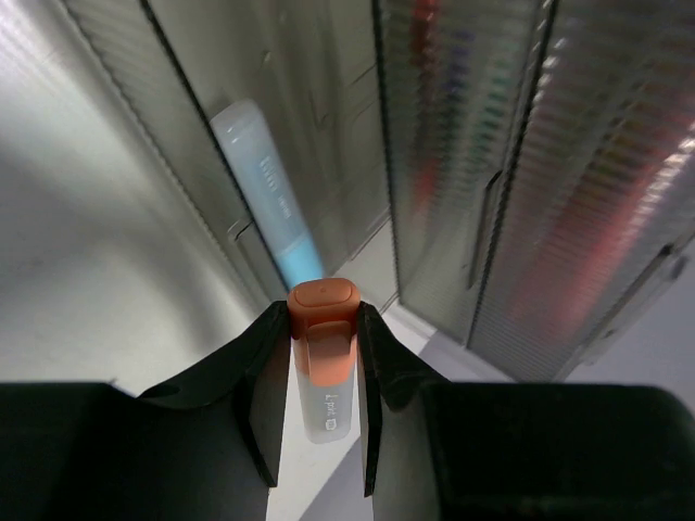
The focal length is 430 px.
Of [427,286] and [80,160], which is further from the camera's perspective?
[427,286]

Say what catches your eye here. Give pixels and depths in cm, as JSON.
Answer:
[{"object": "orange-tipped marker", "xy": [324, 375], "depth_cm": 16.2}]

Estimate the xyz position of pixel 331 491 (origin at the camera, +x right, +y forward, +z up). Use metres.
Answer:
(-0.012, 0.663, -0.355)

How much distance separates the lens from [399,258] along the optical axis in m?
0.249

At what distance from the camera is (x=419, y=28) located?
0.442 ft

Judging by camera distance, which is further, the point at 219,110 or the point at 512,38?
the point at 219,110

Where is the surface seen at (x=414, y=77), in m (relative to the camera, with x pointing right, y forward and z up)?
(0.026, 0.149, 0.066)

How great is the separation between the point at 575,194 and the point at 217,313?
184 millimetres

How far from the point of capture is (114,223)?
163 mm

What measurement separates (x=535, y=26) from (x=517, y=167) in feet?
0.146

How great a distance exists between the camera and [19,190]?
0.435 ft

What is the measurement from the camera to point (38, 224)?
142 millimetres

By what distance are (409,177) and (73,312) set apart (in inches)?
5.87

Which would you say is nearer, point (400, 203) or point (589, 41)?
point (589, 41)

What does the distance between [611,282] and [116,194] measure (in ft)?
0.593

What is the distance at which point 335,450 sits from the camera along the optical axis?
0.580 m

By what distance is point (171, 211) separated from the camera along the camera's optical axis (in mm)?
181

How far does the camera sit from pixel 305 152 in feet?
0.746
